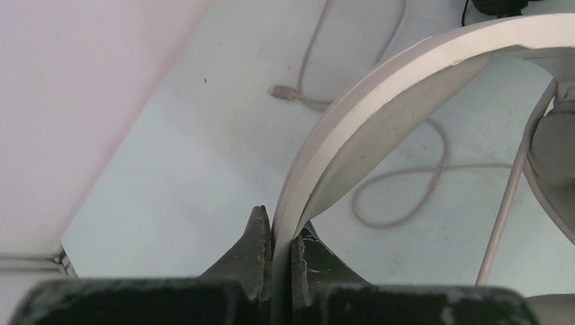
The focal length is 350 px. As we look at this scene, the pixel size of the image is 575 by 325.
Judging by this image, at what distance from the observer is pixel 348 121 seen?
10.2cm

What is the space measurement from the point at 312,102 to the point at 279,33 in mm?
144

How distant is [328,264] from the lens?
0.278ft

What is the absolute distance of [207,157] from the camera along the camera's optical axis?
56.4 centimetres

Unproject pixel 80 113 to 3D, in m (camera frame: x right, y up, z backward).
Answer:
(-0.359, 0.084, -0.611)

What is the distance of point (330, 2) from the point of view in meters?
0.525

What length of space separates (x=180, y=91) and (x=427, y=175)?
0.452m

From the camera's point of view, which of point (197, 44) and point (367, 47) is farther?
point (197, 44)

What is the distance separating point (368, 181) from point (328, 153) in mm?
335

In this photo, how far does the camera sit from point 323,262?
8.6 cm

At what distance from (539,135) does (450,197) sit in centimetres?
25.4

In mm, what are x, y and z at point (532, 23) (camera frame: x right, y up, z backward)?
(71, 40, -101)

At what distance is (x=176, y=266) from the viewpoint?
53.7 centimetres

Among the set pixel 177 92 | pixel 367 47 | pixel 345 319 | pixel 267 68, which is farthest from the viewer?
pixel 177 92

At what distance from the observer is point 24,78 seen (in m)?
0.528

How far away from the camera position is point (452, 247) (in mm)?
362

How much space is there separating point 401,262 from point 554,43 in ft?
1.052

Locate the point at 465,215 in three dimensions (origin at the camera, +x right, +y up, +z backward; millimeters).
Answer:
(188, -56, -365)

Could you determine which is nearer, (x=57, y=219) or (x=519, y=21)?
(x=519, y=21)

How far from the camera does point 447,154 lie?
39.0 centimetres

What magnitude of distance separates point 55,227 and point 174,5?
48.6cm

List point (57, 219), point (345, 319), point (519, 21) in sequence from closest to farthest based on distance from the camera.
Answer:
point (345, 319)
point (519, 21)
point (57, 219)

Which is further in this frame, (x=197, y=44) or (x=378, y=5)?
(x=197, y=44)
